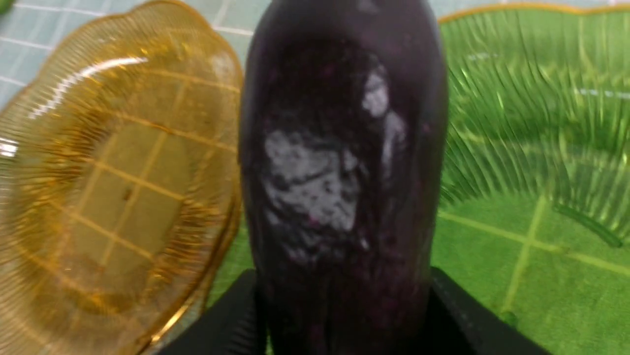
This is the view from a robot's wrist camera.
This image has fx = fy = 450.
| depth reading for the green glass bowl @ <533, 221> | 18.6 cm |
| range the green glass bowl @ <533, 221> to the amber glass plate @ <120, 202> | 25.2 cm |
